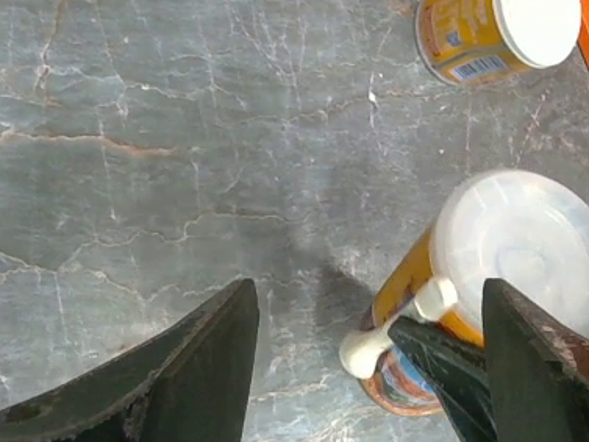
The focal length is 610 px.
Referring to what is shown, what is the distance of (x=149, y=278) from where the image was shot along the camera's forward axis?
0.940 ft

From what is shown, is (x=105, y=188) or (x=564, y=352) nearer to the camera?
(x=564, y=352)

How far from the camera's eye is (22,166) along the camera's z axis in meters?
0.262

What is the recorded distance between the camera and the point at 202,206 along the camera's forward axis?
0.980 feet

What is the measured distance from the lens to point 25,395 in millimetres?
263

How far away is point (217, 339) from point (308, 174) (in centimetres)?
21.7

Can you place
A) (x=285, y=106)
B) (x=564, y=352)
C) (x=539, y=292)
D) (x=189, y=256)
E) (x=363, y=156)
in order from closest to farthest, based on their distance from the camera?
1. (x=564, y=352)
2. (x=539, y=292)
3. (x=189, y=256)
4. (x=285, y=106)
5. (x=363, y=156)

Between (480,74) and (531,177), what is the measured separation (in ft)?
0.540

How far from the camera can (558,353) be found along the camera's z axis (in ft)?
0.301

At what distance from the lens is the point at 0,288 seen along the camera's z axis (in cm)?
25.8

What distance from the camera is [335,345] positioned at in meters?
0.335

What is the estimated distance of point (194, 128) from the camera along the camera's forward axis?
0.296 meters

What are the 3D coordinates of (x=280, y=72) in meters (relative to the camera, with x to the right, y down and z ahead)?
(-0.007, -0.077, 0.318)

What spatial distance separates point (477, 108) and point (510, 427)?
30.9cm

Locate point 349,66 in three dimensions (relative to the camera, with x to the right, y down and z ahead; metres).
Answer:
(0.031, -0.087, 0.340)

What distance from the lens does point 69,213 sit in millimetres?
271

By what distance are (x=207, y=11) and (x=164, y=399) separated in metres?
0.246

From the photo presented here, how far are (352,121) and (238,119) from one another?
68 millimetres

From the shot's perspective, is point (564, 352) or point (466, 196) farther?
point (466, 196)

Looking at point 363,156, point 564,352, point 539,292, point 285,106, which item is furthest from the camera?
point 363,156

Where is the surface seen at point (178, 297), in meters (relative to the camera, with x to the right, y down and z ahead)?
(-0.053, 0.035, 0.293)

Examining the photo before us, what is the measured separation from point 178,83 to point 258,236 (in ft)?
0.271

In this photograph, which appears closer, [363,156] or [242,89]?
[242,89]
